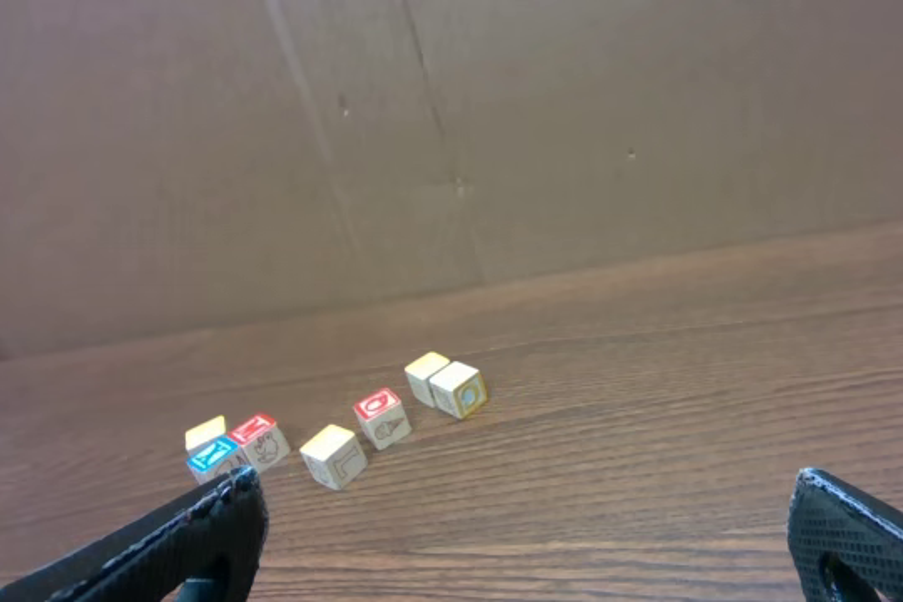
breadth of the pale block at <333, 454>: 0.04m
the pale block at <333, 454>–the red-edged block at <258, 435> distance: 0.08m
